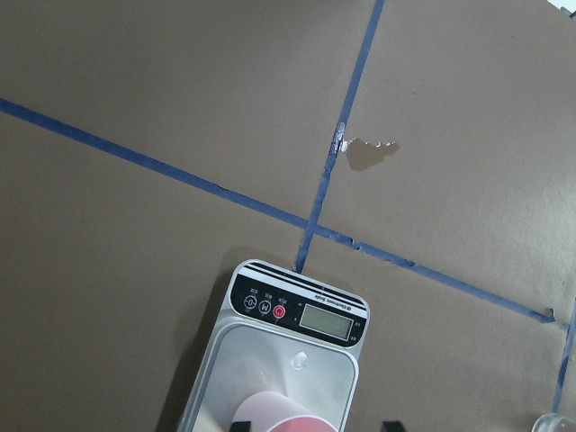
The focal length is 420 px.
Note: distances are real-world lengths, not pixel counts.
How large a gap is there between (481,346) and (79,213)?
0.457 meters

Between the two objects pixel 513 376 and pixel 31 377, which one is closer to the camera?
pixel 31 377

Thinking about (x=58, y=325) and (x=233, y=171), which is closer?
(x=58, y=325)

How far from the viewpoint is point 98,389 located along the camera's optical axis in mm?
356

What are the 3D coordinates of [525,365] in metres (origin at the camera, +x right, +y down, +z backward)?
(0.293, 0.183, -0.517)

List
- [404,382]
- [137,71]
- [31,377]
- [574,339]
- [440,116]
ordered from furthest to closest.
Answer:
1. [574,339]
2. [440,116]
3. [404,382]
4. [137,71]
5. [31,377]

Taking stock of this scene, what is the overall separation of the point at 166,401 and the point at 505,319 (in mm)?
400

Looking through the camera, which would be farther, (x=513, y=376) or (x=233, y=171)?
(x=513, y=376)

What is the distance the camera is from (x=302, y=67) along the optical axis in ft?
1.419

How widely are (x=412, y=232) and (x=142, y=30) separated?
0.342 metres

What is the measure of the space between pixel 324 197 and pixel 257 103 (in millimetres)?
116

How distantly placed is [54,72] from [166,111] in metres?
0.095

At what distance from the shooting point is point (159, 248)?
1.240ft

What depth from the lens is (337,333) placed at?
41.1 cm

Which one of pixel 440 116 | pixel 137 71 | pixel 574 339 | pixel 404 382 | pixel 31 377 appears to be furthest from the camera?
pixel 574 339

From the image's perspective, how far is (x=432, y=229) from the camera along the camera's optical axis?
47.9cm

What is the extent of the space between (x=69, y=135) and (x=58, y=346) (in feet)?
0.583

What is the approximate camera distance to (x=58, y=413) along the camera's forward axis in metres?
0.345

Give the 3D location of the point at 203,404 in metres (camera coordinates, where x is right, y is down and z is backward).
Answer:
(-0.071, 0.157, -0.353)

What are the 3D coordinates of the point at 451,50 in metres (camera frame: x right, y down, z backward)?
(0.194, -0.200, -0.497)

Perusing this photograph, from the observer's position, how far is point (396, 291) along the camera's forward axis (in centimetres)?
45.9

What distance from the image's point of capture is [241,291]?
38.1cm

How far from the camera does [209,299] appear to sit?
0.390m
